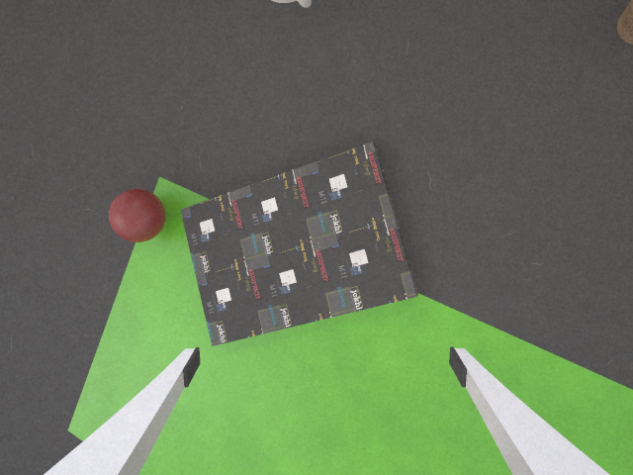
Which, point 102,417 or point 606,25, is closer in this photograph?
point 606,25

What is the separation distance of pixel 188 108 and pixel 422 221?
0.891 feet

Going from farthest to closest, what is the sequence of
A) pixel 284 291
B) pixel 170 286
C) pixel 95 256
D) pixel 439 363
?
1. pixel 95 256
2. pixel 170 286
3. pixel 284 291
4. pixel 439 363

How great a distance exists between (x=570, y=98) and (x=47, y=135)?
0.553 m

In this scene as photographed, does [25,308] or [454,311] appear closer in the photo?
[454,311]

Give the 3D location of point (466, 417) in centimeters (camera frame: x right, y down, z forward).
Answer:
(12.7, 15.3, 39.4)

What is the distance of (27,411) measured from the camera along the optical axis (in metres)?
0.551

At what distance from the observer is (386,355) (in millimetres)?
417

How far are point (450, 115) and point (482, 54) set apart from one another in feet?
0.184

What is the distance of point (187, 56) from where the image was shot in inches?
19.33

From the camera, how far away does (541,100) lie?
38.1cm

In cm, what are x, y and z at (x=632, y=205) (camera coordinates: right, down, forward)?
(24.5, -2.5, 35.9)

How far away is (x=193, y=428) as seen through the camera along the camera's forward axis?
478 millimetres

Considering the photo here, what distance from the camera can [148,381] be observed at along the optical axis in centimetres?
49.7

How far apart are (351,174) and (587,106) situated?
0.197 meters

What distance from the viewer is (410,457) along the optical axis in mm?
408

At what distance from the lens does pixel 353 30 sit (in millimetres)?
433
